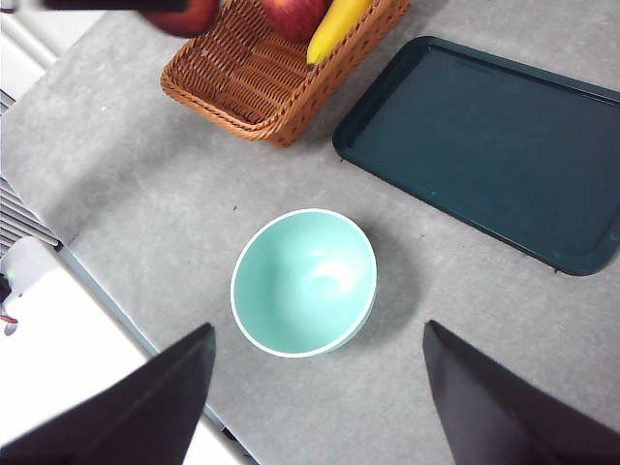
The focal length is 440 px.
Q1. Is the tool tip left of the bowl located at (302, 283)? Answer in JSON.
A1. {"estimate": false}

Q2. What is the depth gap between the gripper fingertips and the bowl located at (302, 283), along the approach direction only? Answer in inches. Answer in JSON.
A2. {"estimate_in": 9}

